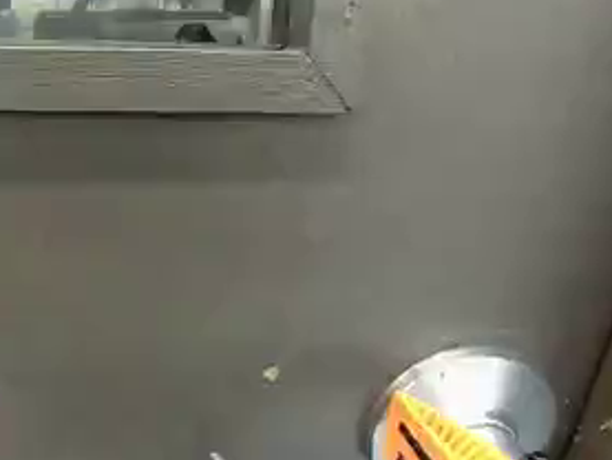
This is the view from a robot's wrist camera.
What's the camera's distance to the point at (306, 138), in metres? Approx. 0.213 m
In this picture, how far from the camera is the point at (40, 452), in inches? Approx. 8.5 in
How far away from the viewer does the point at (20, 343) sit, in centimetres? Approx. 20.1 cm
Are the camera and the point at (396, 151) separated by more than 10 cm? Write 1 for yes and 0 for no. 1
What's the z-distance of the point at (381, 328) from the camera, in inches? Approx. 9.6 in
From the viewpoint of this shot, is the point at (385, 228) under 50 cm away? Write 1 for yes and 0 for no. 1
